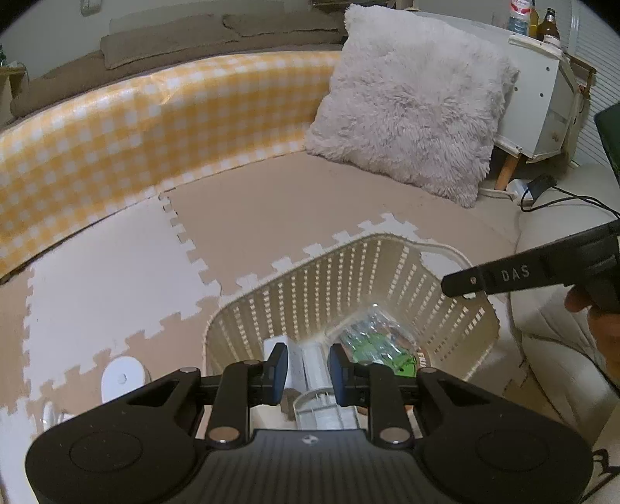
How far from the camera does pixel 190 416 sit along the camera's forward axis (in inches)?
3.07

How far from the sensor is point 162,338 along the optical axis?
277 millimetres

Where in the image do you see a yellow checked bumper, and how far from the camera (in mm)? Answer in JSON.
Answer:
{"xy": [135, 131], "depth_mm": 351}

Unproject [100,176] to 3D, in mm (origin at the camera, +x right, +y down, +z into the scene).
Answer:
(-347, -176, 365)

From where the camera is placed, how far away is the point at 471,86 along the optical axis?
35.7 cm

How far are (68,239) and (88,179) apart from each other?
0.124 m

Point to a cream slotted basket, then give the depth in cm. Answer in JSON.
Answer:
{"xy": [387, 267], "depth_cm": 26.6}

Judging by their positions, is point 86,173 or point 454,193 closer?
point 86,173

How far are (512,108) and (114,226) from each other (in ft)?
2.645

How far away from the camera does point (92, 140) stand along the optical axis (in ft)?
1.020

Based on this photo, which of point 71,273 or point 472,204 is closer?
point 71,273

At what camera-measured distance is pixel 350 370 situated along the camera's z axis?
107 mm

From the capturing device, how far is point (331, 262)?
0.762 ft

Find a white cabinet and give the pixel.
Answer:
(543, 101)

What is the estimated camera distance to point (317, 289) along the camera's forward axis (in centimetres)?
24.4

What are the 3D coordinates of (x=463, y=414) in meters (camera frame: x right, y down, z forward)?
(0.041, 0.035, 0.063)

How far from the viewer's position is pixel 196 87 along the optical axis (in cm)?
36.2

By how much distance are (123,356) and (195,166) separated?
377 millimetres

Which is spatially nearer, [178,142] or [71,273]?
[71,273]

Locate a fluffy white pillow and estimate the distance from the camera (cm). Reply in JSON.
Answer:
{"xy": [419, 104], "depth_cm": 40.4}

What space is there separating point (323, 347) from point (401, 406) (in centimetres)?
19.4
